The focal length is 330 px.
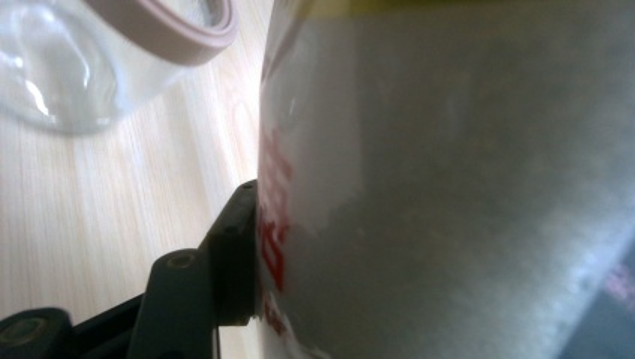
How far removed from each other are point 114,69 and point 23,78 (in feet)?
0.16

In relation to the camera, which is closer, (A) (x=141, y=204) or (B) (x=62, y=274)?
(B) (x=62, y=274)

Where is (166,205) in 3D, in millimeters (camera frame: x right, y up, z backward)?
(-87, -15, -189)

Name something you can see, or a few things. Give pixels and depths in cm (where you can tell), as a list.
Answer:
- jar (90, 53): 17.9 cm
- pouch (450, 187)

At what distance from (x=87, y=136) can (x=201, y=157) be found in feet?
0.24

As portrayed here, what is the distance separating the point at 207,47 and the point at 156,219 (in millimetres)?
104

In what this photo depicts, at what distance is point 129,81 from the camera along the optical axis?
19.5 centimetres

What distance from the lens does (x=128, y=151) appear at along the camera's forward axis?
0.18 metres

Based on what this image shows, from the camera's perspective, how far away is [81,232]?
5.72 inches

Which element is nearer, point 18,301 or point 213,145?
point 18,301

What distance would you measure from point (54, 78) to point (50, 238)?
0.261 ft

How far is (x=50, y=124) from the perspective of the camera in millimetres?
148

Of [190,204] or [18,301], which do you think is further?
[190,204]

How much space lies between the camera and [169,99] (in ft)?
0.72

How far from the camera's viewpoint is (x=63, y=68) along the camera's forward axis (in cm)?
16.3

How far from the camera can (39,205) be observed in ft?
0.44

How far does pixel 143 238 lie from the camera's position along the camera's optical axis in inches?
6.70

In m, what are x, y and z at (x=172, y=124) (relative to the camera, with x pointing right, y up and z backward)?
(-0.095, 0.037, -0.214)
